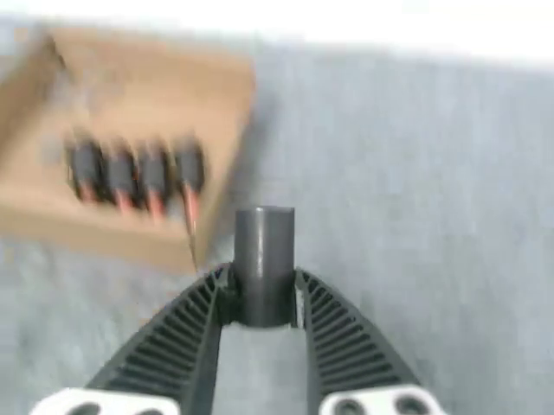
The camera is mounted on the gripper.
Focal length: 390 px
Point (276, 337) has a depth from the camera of 19.7 centimetres.
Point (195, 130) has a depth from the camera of 30.5 centimetres.
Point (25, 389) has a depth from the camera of 17.3 centimetres.
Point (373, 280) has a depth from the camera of 22.1 centimetres.
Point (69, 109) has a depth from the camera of 31.2 centimetres.
